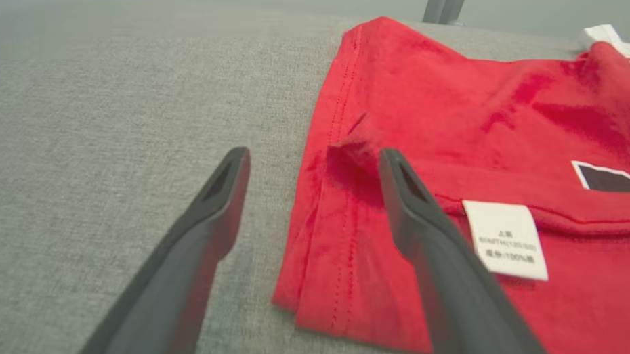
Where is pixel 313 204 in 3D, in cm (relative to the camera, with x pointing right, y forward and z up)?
(0.0, 14.7, -1.2)

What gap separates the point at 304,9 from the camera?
59.3cm

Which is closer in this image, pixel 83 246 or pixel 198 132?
pixel 83 246

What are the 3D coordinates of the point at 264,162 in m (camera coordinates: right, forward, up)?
(-0.026, 0.171, 0.008)

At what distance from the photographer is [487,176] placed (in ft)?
0.50

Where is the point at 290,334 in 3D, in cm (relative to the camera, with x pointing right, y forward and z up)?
(-0.8, 12.4, -5.6)

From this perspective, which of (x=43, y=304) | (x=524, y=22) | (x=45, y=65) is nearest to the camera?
(x=43, y=304)

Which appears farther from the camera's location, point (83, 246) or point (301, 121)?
point (301, 121)

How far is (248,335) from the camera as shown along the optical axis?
4.84 inches

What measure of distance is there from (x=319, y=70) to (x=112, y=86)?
14.0 cm

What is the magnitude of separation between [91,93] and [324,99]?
0.493 feet

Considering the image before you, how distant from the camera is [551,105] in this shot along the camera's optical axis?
0.20m

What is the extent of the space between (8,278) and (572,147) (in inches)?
10.99

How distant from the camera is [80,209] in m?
0.15

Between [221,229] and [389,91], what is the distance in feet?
0.49

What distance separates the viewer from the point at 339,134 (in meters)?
0.17

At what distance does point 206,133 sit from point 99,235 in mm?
72

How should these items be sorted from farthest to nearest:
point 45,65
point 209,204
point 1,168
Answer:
point 45,65 > point 1,168 > point 209,204

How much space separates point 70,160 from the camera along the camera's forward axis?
0.17m

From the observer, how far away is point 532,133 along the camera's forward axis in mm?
190

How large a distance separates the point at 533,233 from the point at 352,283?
0.244 feet

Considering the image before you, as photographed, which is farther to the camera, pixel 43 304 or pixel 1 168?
pixel 1 168

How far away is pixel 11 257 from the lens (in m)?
0.13
